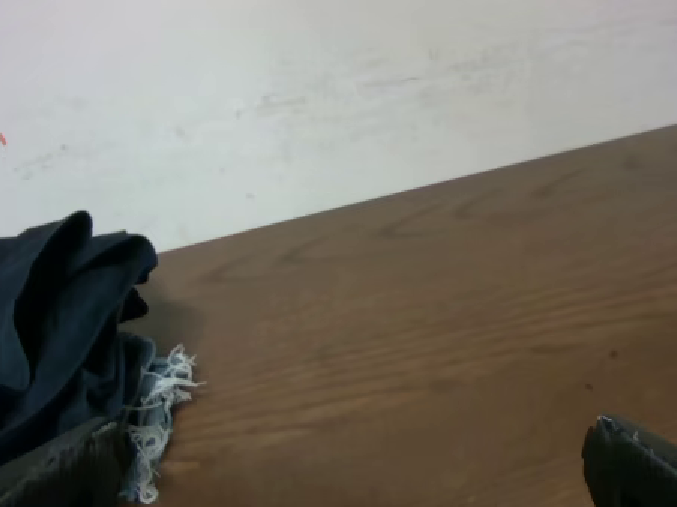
Which way, and how far, should the hand shift sideways to be centered on the navy garment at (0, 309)? Answer in metres. Answer in JSON. Count right as positive.

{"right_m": -0.189}

How far ahead of the fingertips, along the approach axis, is the navy garment? Answer in metres. Answer in JSON.

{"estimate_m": 0.149}

